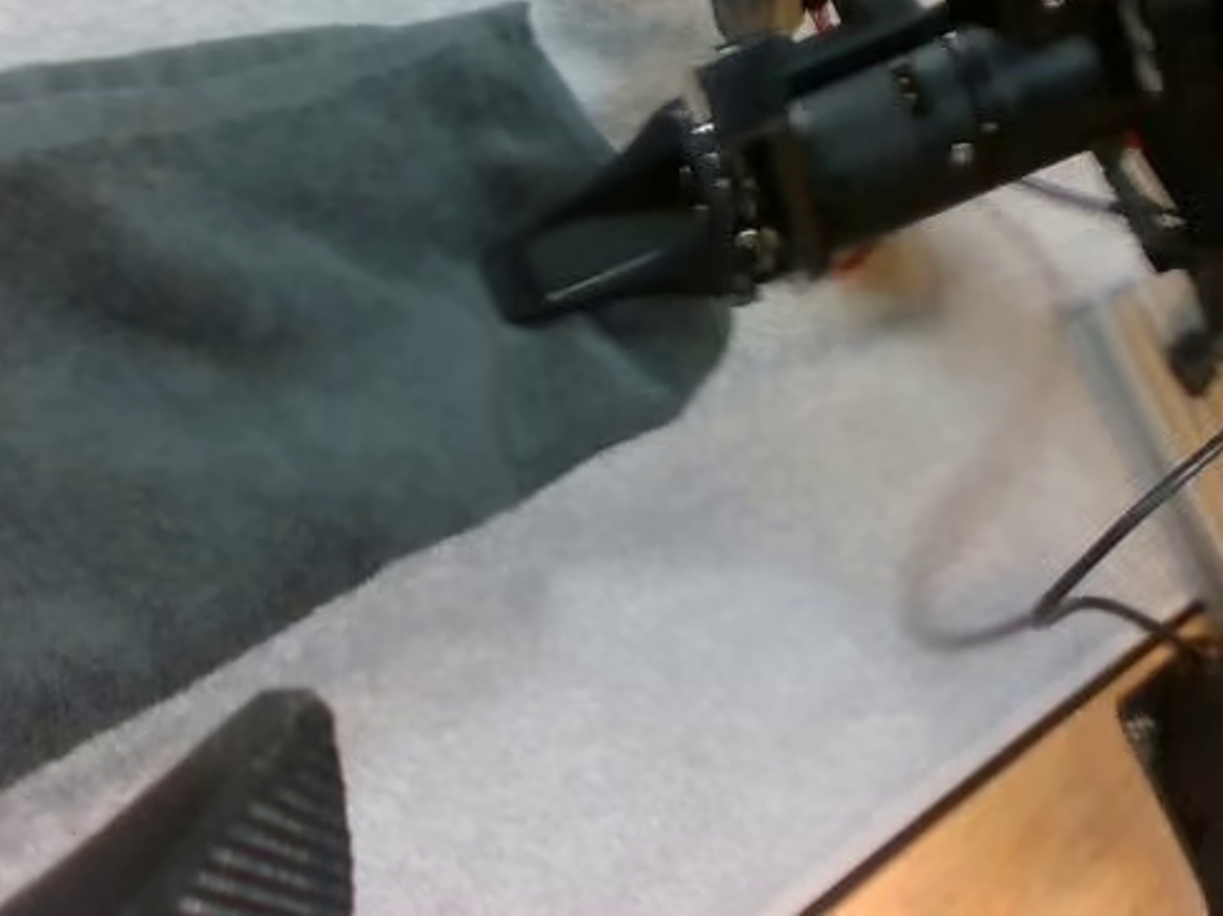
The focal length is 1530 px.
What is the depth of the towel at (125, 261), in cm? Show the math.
Actual span ≈ 14.9 cm
Edge pixels: (21, 72), (315, 605)
Span in the image = √((315 − 21)² + (605 − 72)²) = 609 px
Depth = focal length × actual span / span in the image = 1530 × 14.9 / 609 = 37.4 cm
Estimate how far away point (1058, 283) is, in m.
0.65
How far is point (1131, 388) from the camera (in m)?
0.63
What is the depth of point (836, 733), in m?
0.47
